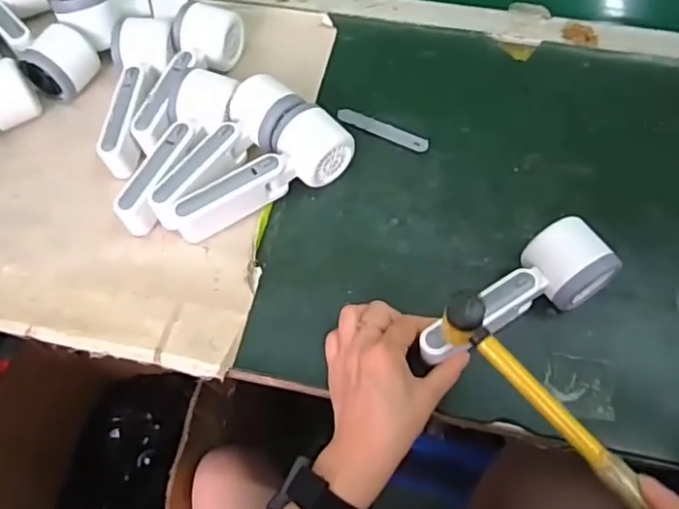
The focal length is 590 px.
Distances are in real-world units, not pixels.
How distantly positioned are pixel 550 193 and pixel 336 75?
0.804 feet

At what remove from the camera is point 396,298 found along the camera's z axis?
495 mm

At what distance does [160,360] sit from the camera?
1.560 feet

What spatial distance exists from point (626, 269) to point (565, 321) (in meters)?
0.076

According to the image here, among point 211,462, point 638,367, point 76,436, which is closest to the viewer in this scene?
point 638,367

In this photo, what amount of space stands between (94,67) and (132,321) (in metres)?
0.281

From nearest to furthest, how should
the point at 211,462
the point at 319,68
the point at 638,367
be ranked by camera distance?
the point at 638,367 → the point at 319,68 → the point at 211,462

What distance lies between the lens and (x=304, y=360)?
18.65 inches

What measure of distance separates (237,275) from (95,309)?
12.2 centimetres

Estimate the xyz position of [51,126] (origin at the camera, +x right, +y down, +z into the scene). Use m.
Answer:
(-0.288, -0.128, 0.595)

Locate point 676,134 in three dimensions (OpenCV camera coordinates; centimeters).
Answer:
(32.0, -11.4, 56.3)

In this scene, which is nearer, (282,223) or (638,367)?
(638,367)

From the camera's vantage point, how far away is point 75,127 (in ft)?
1.938

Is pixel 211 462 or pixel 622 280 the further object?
pixel 211 462

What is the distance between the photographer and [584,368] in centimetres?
46.4

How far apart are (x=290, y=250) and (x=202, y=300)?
8.7cm

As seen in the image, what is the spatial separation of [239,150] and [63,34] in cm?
22.2

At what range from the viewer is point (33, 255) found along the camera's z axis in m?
0.526

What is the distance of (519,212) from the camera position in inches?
20.95

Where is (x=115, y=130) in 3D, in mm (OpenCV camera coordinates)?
(-201, -111, 534)

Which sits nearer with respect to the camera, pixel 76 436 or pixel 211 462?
pixel 211 462

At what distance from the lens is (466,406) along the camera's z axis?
445mm

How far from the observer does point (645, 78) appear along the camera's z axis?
1.908 ft
